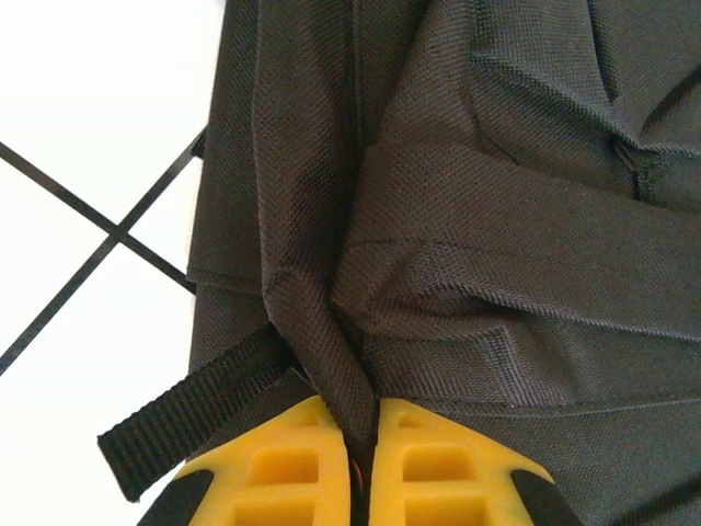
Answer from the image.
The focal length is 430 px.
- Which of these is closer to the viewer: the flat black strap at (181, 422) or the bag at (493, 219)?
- The flat black strap.
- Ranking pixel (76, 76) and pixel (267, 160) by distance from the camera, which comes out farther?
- Pixel (76, 76).
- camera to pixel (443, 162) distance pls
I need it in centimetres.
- 10.8 centimetres.
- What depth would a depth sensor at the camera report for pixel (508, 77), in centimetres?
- 13.7 centimetres.
